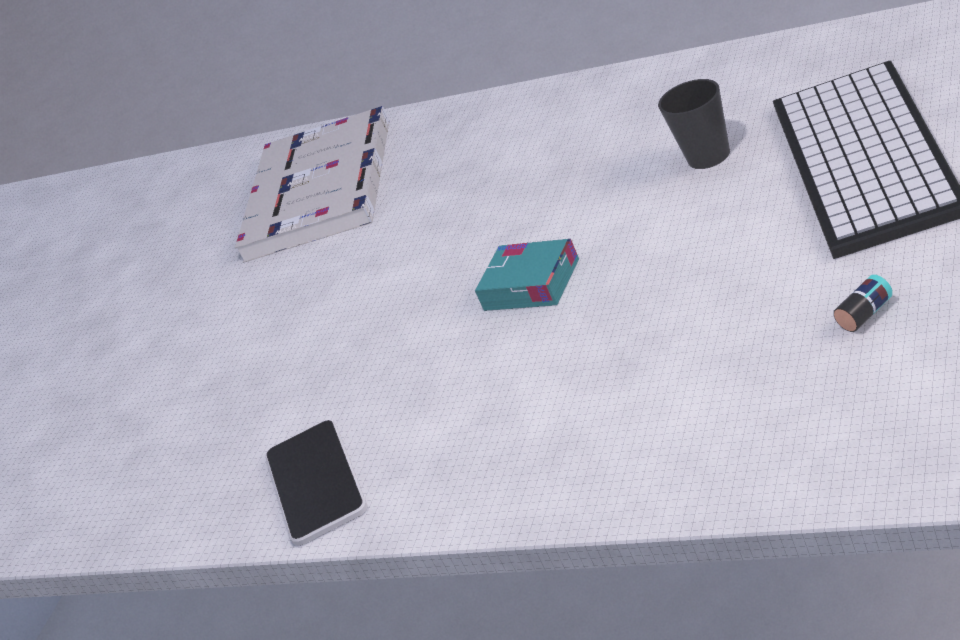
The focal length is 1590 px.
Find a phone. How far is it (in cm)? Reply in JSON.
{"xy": [315, 482], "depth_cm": 147.6}
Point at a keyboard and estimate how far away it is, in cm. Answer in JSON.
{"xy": [867, 160], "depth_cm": 154.3}
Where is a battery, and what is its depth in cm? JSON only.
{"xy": [863, 303], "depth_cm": 136.6}
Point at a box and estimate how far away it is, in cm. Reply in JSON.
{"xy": [527, 275], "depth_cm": 158.4}
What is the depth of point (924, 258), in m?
1.42
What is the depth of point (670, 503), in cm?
129.1
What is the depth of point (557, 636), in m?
2.18
